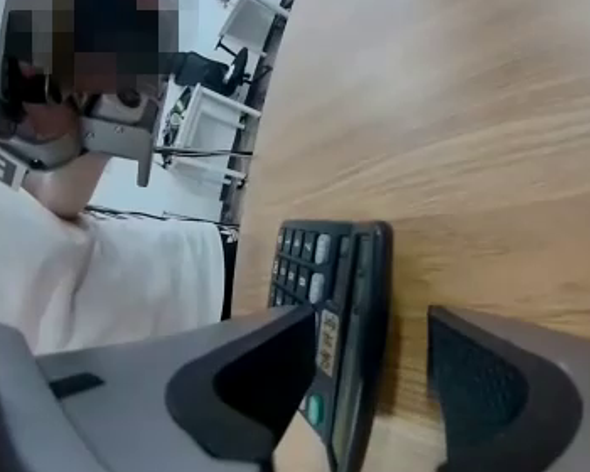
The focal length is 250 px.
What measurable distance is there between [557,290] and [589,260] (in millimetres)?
16

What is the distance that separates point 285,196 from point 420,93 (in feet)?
0.492

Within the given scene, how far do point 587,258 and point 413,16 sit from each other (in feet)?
0.616

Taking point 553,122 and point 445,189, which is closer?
point 553,122

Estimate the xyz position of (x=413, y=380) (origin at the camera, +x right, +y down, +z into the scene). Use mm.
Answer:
(52, 71, 108)

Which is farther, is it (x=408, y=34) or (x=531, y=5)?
(x=408, y=34)

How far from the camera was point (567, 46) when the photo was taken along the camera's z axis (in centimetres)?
4.9

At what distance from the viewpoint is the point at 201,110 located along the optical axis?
9.170ft

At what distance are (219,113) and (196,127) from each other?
328mm

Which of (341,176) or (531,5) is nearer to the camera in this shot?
(531,5)

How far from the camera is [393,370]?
0.119m

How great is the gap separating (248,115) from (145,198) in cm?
158.3

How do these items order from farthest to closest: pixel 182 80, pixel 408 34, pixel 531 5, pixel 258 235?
pixel 182 80
pixel 258 235
pixel 408 34
pixel 531 5

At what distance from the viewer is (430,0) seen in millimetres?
114

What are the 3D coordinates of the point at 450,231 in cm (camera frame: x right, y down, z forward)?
(6.8, 0.0, 10.0)

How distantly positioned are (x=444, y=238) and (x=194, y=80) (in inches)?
136.33

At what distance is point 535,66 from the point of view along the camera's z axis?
0.206 feet

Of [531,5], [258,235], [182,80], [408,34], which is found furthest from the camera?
[182,80]

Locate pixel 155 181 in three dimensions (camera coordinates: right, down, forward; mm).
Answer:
(-1641, -576, 2911)

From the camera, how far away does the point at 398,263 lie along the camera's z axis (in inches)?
4.85

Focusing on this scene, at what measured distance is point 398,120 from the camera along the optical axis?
0.437ft

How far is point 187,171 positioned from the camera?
3.035m

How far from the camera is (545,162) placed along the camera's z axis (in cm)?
6.4
